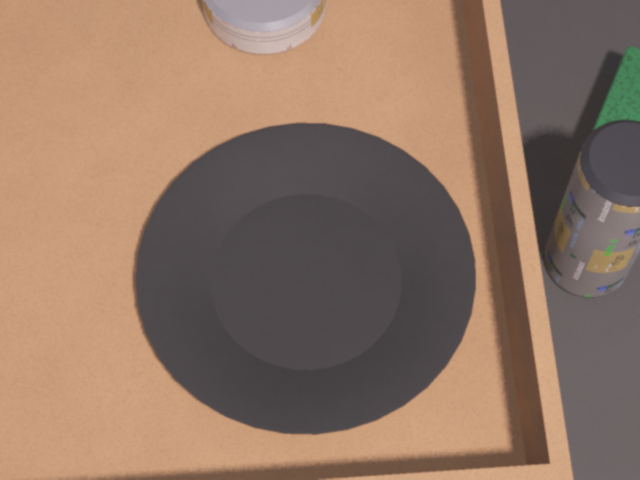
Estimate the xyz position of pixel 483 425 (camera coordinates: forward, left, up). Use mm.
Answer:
(763, -97, -110)

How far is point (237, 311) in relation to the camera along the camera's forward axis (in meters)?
0.79

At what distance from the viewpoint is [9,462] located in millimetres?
755

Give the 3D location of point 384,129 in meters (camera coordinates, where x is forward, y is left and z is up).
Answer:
(0.848, -0.042, 0.073)

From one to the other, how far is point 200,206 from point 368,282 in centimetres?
11.6

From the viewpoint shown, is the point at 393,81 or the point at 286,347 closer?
the point at 286,347

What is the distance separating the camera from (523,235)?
28.96 inches

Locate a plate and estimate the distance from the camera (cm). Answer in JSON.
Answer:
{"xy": [306, 278], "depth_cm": 79.9}

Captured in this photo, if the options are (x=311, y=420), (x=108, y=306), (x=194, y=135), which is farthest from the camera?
(x=194, y=135)

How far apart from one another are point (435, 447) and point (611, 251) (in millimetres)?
153

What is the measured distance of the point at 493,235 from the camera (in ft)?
2.67

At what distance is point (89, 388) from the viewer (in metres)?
0.77

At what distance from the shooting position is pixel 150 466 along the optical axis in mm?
753

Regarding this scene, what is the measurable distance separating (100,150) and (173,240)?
0.294ft

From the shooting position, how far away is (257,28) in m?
0.84

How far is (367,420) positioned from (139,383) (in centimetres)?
14.0

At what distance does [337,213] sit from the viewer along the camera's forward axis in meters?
0.82

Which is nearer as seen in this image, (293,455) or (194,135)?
(293,455)
